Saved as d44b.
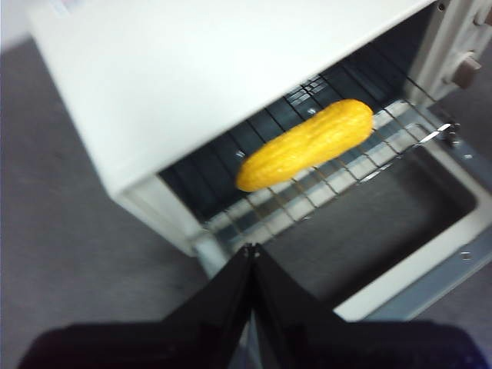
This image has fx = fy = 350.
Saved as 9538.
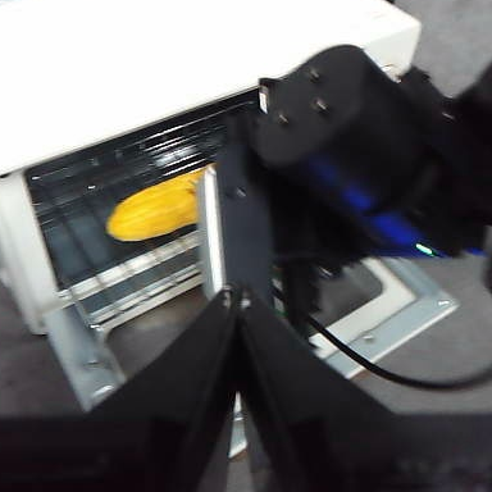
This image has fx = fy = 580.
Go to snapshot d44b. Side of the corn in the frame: right.
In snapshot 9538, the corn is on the left.
